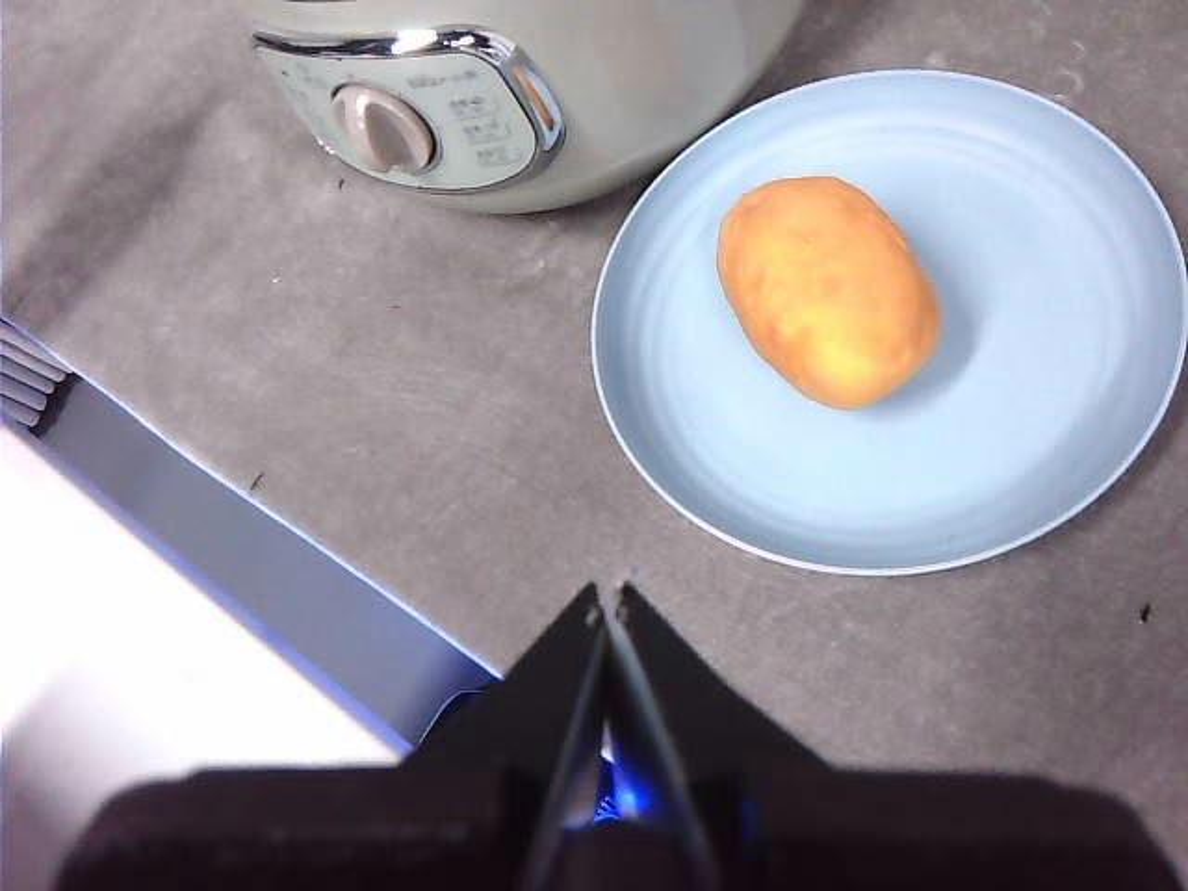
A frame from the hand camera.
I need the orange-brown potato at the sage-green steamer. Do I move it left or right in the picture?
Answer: left
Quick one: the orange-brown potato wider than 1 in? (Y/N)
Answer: Y
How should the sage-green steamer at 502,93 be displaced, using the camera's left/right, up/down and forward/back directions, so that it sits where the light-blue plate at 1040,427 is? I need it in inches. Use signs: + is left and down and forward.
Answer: -7.2, 4.6, -0.4
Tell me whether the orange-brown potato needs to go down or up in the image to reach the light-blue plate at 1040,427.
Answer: down
